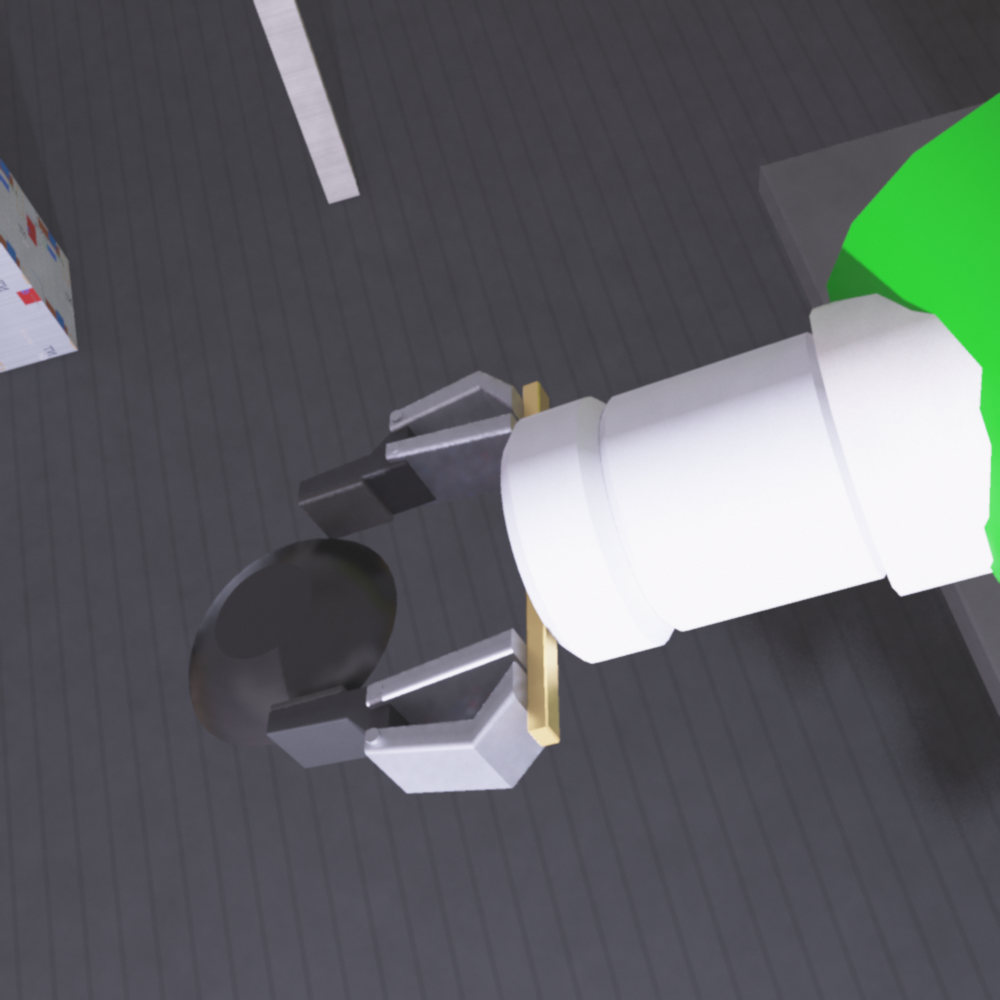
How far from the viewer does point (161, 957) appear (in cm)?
139.3

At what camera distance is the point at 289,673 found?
415 millimetres

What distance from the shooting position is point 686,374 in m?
0.38

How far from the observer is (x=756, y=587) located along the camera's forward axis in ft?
1.20

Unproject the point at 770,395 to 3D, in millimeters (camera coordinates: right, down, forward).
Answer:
(71, -27, 354)

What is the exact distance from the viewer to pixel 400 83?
194.6cm

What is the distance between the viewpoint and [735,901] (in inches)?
52.81

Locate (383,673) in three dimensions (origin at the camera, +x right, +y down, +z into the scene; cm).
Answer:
(-13.1, 19.5, 151.1)

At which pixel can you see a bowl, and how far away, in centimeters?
(290, 634), 42.0 centimeters

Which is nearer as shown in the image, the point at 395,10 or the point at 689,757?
the point at 689,757

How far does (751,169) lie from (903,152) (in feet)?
2.81

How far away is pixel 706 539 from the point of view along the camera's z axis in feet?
1.17

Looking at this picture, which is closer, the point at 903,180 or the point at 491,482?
the point at 903,180

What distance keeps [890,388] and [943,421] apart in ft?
0.05

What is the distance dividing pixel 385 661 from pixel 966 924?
25.96 inches

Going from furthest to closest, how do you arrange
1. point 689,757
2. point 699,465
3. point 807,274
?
point 689,757 → point 807,274 → point 699,465

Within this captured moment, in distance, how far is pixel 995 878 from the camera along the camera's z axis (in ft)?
4.33

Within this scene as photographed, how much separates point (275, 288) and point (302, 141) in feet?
0.85
